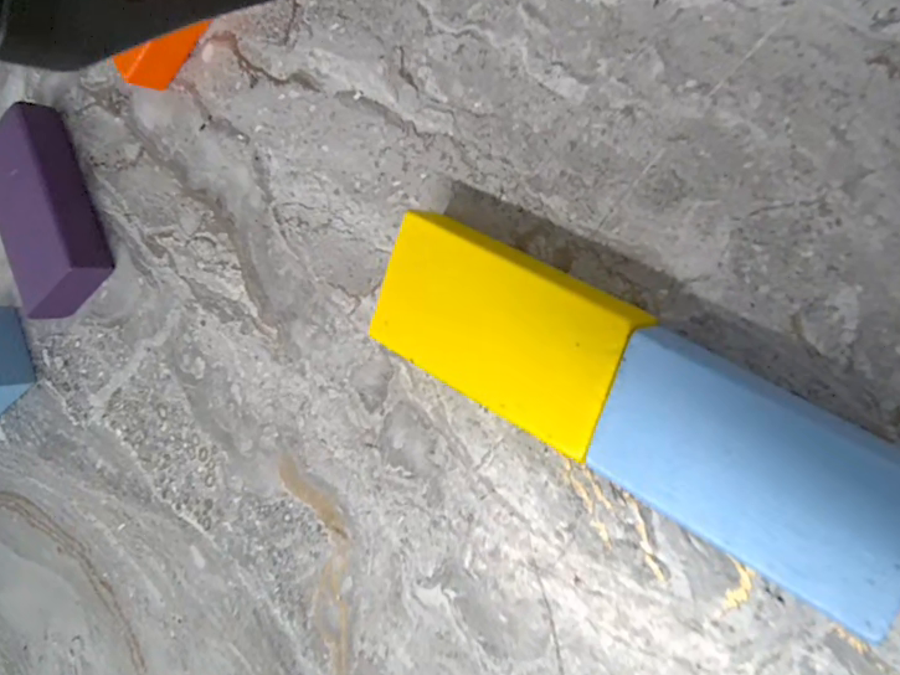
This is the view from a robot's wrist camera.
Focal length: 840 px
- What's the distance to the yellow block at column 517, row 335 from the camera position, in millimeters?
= 176
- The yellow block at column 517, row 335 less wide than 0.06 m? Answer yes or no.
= yes
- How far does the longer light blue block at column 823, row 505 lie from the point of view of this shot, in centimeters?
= 14
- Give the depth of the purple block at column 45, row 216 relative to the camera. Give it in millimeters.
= 262
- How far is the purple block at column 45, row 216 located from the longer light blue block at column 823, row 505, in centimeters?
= 24
